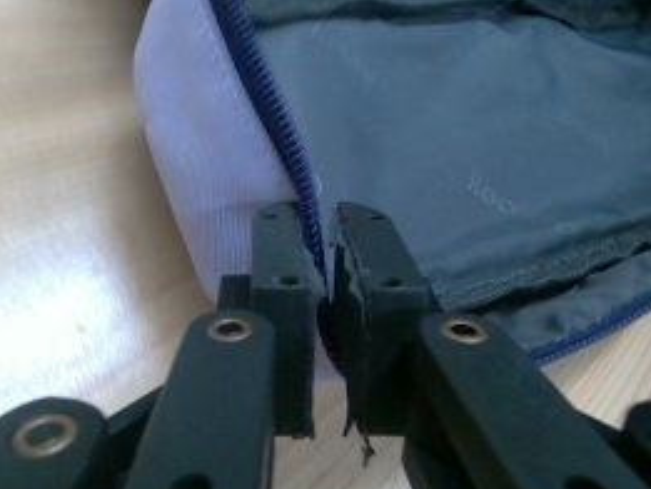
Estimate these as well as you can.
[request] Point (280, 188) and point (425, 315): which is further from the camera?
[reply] point (280, 188)
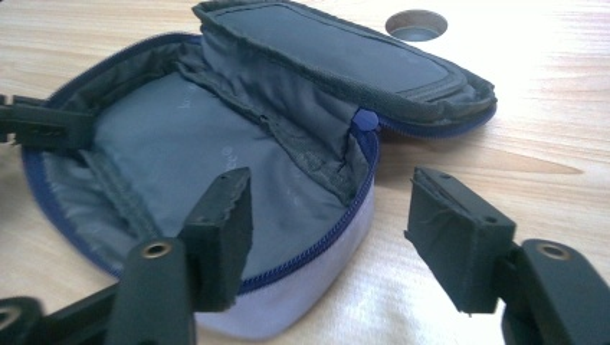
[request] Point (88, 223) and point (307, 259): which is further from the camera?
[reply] point (88, 223)
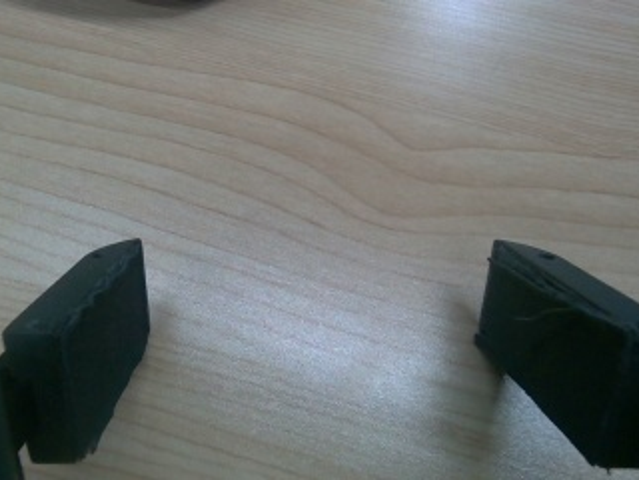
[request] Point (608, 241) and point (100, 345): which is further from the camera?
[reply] point (608, 241)
